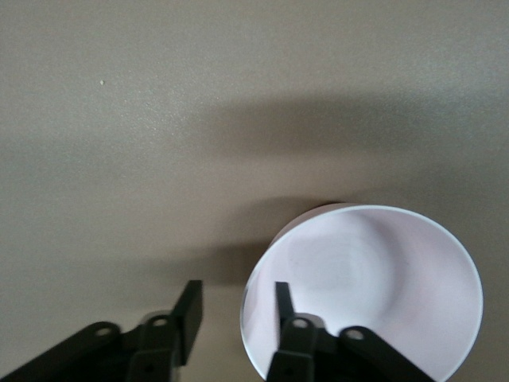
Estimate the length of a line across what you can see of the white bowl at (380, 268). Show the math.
True size ~ 11.7 cm
Edges: (245, 290), (481, 293)
Size in the image = sqrt((481 - 245)**2 + (293 - 290)**2) = 236 px
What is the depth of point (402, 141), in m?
0.175
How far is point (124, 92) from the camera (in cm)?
17.1
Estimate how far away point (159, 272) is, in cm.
19.4
